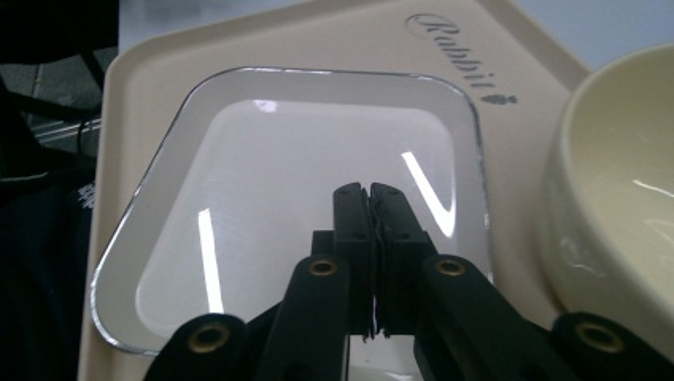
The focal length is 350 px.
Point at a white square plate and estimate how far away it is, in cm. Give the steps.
Pixel: (263, 183)
Opposite edges: (119, 227), (479, 148)
Span in pixels = √((479 - 119)² + (227 - 148)²) = 369 px
Physical span ≈ 18.4 cm
Distance from the camera = focal length · physical span / span in pixels = 350 · 18.4 / 369 = 17.5 cm
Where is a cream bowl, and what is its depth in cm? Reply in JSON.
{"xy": [620, 207], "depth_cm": 15.6}
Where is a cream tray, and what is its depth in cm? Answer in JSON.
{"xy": [263, 48], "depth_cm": 23.7}
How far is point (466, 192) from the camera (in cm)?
16.6
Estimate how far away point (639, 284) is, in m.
0.076
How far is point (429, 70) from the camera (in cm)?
21.4
